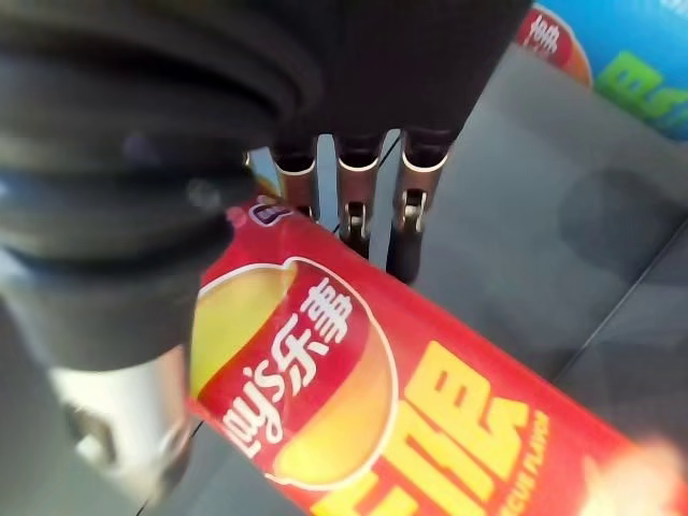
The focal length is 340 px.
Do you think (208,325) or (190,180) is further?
(208,325)

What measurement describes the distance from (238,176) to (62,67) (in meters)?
0.028

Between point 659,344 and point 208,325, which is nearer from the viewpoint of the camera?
point 208,325

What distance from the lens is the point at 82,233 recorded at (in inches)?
1.81

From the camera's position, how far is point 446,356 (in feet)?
0.291

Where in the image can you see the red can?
(366, 399)

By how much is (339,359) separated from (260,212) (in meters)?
0.049

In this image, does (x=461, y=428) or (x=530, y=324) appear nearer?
(x=461, y=428)

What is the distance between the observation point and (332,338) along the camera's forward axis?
88mm

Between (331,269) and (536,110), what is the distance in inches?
10.95

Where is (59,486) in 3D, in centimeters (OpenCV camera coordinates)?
(-29.9, 23.6, 37.4)

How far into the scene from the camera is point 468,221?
0.285m

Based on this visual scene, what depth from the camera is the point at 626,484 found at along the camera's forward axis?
80mm

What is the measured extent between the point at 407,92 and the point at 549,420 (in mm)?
87

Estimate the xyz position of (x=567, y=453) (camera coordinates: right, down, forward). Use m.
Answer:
(0.059, 0.043, 0.082)

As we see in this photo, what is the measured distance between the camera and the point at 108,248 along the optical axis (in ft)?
0.160

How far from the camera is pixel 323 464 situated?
0.082m

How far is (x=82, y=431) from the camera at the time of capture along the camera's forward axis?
0.067 metres
